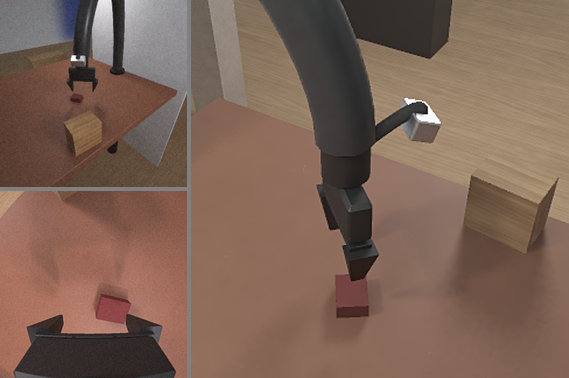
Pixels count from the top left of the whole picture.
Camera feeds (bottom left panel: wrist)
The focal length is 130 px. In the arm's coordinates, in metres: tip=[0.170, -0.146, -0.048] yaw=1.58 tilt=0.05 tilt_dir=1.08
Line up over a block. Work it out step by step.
Block: pixel (112, 309)
Going straight down, the gripper lands at: (93, 306)
Error right in the image ≈ 0.028 m
Error up in the image ≈ 0.001 m
Image right, in the arm's axes = (cos(yaw), sin(yaw)) = (cos(1.58), sin(1.58)) = (-0.009, 1.000)
Image up, in the arm's axes = (-sin(yaw), cos(yaw)) = (-1.000, -0.009)
Move = error right · image right + error up · image up = 0.028 · (-0.009, 1.000) + 0.001 · (-1.000, -0.009) = (-0.001, 0.028) m
Goal = tip + move = (0.170, -0.146) + (-0.001, 0.028) = (0.169, -0.118) m
Distance to move = √((-0.001)² + 0.028²) = 0.028 m
Lined up before moving (within 0.02 m)? 0.028 ≥ 0.02, so no
